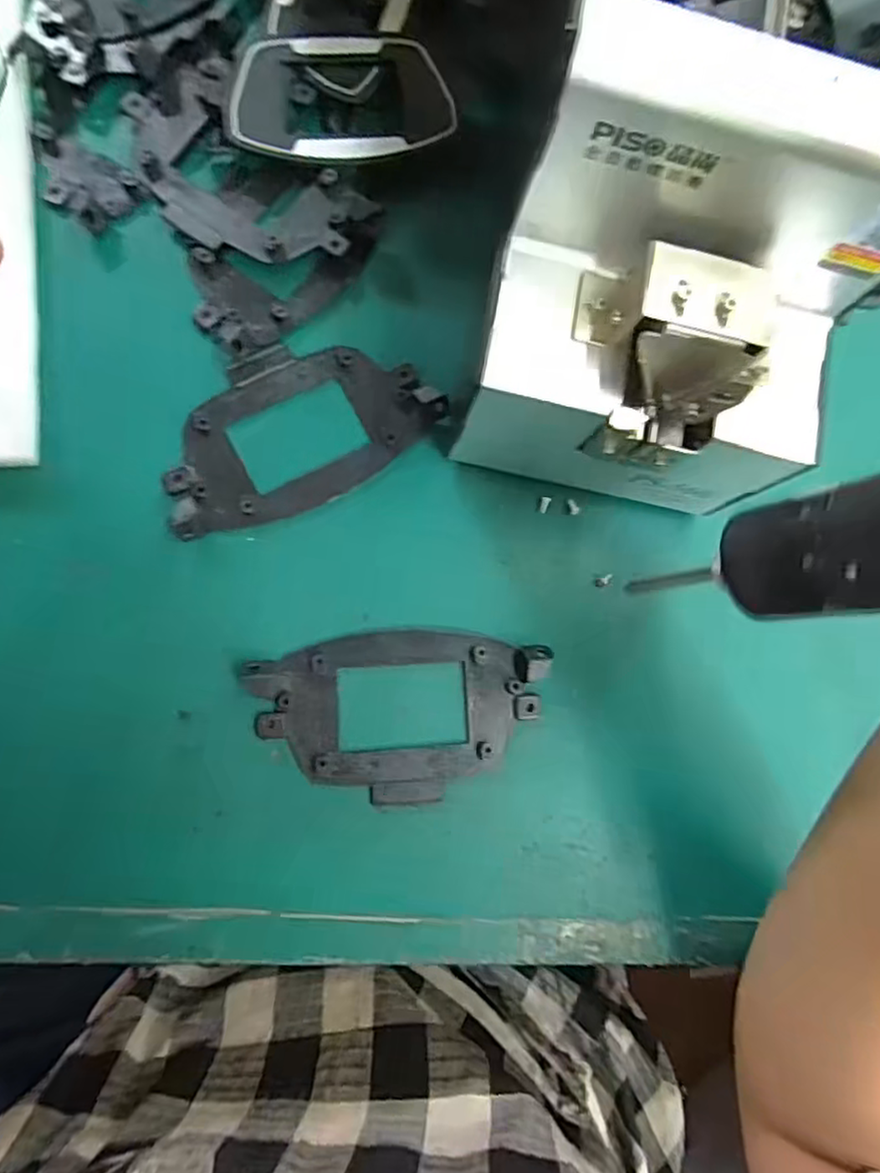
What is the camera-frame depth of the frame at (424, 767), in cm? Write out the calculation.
Edges: (237, 671), (549, 671)
Real size across the view: about 13.1 cm
Size in pixels = 549 - 237 = 312 px
Focal length: about 650 px
Distance from the camera = focal length * real size / size in pixels = 650 * 13.1 / 312 = 27.3 cm
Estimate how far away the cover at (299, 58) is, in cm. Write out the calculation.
Edges: (227, 103), (455, 103)
Real size across the view: about 10.4 cm
Size in pixels = 455 - 227 = 228 px
Distance from the camera = focal length * real size / size in pixels = 650 * 10.4 / 228 = 29.6 cm
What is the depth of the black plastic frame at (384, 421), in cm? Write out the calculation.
Edges: (173, 533), (445, 397)
Real size across the view: about 13.1 cm
Size in pixels = sqrt((445 - 173)^2 + (533 - 397)^2) = 304 px
Distance from the camera = focal length * real size / size in pixels = 650 * 13.1 / 304 = 28.0 cm
